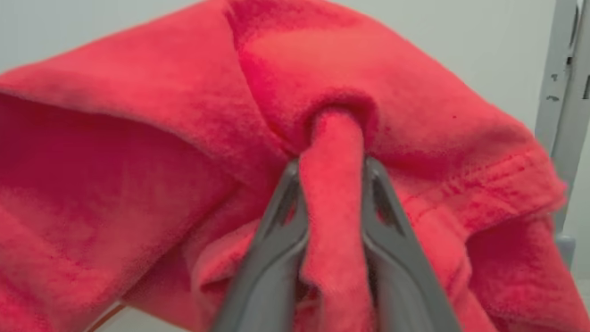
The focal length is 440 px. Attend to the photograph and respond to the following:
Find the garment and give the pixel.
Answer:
(106, 201)

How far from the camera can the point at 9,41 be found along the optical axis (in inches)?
23.38

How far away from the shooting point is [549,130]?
58.8cm

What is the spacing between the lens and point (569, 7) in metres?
0.52

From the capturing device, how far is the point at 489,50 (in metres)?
0.55

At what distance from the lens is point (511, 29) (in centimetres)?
53.4

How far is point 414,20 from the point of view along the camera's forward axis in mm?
540

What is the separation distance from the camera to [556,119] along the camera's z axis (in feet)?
1.90

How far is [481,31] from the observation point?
0.54 meters
